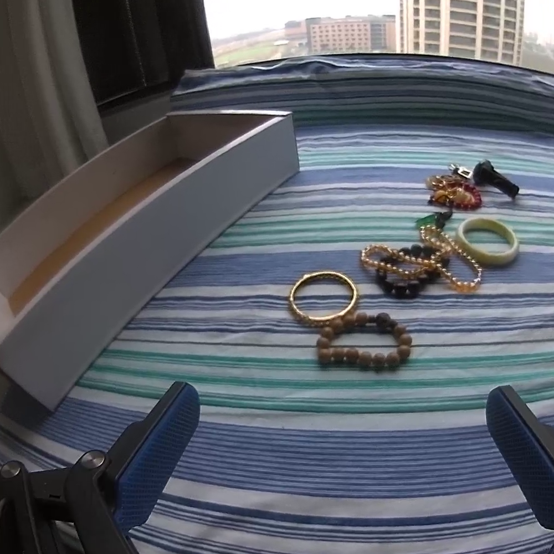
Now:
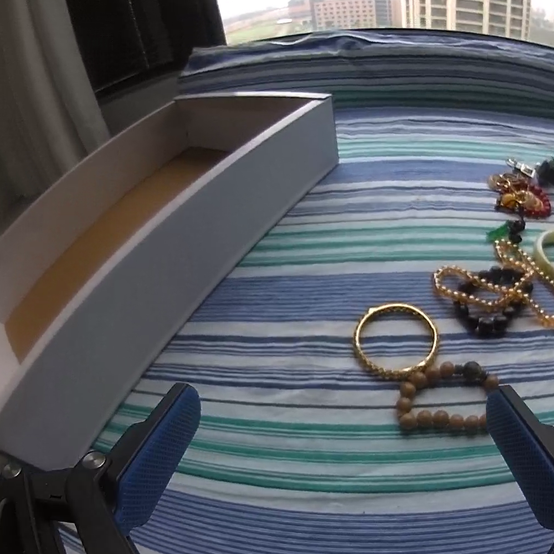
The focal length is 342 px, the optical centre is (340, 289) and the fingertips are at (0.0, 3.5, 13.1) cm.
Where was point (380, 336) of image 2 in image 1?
[312, 295]
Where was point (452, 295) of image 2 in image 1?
[373, 264]
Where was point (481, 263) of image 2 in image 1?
[405, 243]
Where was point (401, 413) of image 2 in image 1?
[320, 349]
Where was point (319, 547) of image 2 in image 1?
[244, 454]
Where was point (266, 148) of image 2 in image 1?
[233, 154]
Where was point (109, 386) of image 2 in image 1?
[96, 334]
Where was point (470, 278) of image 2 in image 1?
[390, 253]
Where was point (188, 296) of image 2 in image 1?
[165, 268]
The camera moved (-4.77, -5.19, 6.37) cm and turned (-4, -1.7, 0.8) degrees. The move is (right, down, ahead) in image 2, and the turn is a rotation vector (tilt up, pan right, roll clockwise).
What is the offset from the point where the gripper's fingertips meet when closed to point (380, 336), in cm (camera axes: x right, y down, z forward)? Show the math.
Match in image 1: (312, 295)
Lens distortion: small
Without the rotation = (312, 295) rotated by (4, 1.7, -0.8) degrees = (322, 271)
Shift in y = 271 − 336 = -65 px
Pixels from centre = 271 − 289 = -18 px
Depth = (focal length × move down − pixels from centre × move ahead) / shift = (342 × (-5.19) − (-18) × 6.37) / (-65) = (-1774.98 − (-114.66)) / (-65) = -1660.32 / (-65) = 25.5 cm
Right of the camera = (x − centre x) × depth / focal length = (380 − 340) × 25.5 / 342 = 3.0 cm
Down from the camera = (y − centre y) × depth / focal length = (336 − 289) × 25.5 / 342 = 3.5 cm
From the fingertips = (right, down, depth) − fingertips = (3.0, 3.5, 25.5) − (0.0, 3.5, 13.1) = (3.0, 0.0, 12.4) cm
Between the fingers? no
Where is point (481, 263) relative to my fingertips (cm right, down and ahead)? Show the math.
Match in image 1: (405, 243)
Lens distortion: too large to triangulate
Depth by eye ≈ 29.3 cm
Right of the camera ≈ 12.8 cm
Down from the camera ≈ -2.4 cm
From the fingertips = (right, down, depth) − fingertips = (12.8, -2.4, 29.3) − (0.0, 3.5, 13.1) = (12.8, -5.9, 16.2) cm
Between the fingers? no
